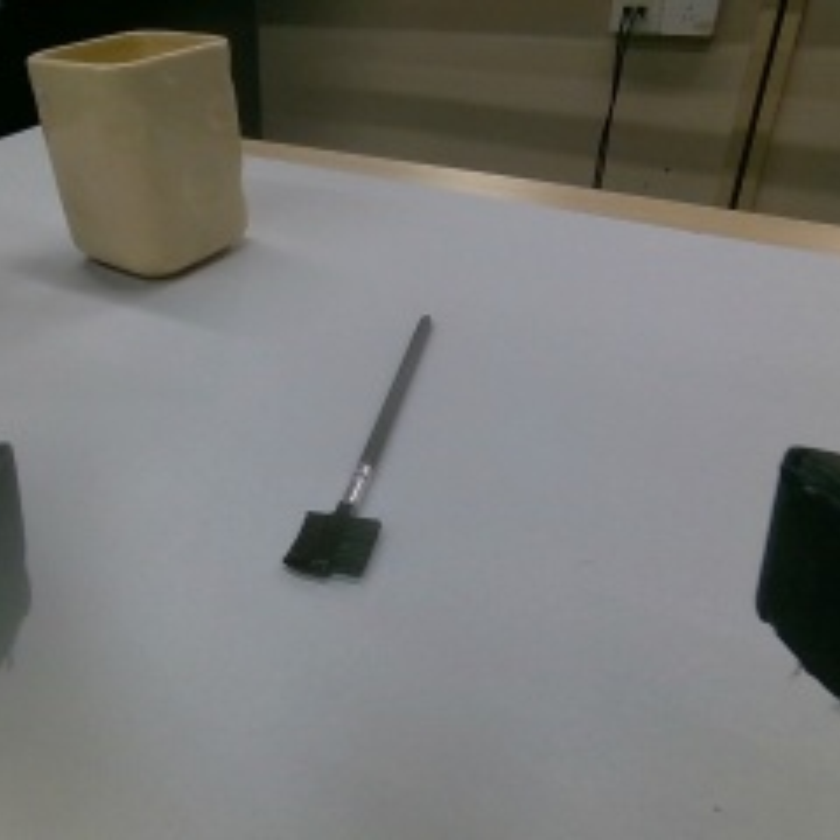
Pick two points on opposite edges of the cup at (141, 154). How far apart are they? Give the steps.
Actual span ≈ 9.9 cm
Endpoints: (55, 172), (240, 135)
Span in the image = √((240 − 55)² + (172 − 135)²) = 189 px
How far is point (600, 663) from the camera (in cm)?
19.8
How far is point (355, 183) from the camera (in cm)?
52.2
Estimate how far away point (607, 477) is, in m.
0.258
